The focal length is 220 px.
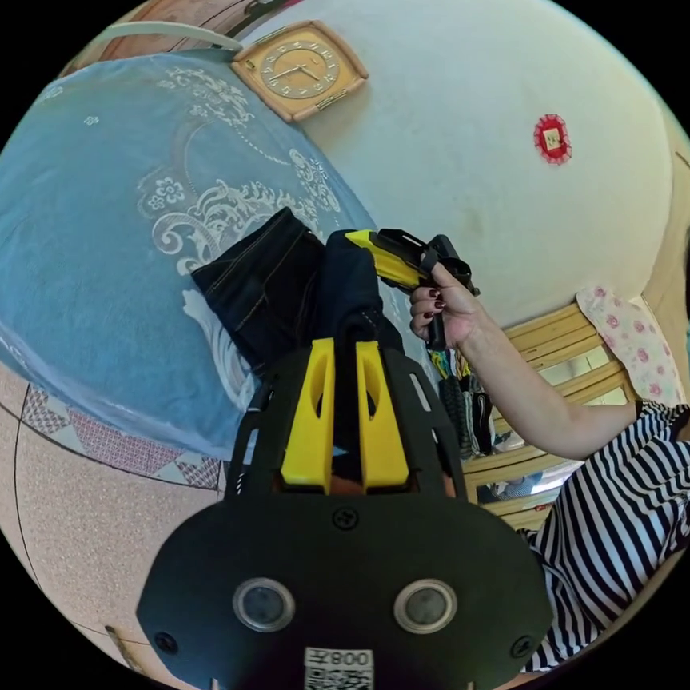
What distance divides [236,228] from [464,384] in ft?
5.966

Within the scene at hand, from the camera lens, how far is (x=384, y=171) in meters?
0.934

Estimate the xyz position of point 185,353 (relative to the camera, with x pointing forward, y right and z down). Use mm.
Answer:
(188, -157, 8)

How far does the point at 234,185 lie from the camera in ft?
1.043

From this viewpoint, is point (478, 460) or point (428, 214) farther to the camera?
point (478, 460)

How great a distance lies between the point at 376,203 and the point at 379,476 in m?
1.322

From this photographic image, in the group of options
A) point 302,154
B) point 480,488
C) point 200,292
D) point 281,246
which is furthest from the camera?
point 480,488

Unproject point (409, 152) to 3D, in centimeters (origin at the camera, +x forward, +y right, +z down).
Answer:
(83.5, 31.3, -94.6)

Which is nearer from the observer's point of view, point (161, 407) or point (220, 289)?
point (161, 407)

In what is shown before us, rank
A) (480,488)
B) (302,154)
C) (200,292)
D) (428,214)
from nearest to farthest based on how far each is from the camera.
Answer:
(200,292)
(302,154)
(428,214)
(480,488)

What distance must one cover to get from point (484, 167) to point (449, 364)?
3.824ft

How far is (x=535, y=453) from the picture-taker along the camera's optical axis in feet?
4.523

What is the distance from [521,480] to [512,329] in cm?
146.8

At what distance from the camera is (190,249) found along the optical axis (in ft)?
0.725

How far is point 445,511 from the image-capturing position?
4.6 cm

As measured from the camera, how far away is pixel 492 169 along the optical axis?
0.799 metres

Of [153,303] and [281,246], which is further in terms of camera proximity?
[281,246]

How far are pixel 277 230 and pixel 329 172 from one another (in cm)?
75.8

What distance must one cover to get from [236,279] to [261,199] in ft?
0.857

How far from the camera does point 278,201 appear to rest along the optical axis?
42.8 centimetres

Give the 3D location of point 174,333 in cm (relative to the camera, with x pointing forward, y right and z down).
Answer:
(18.3, -16.7, -1.3)

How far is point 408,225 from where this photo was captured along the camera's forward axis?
3.886ft

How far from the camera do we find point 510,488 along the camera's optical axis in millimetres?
1404
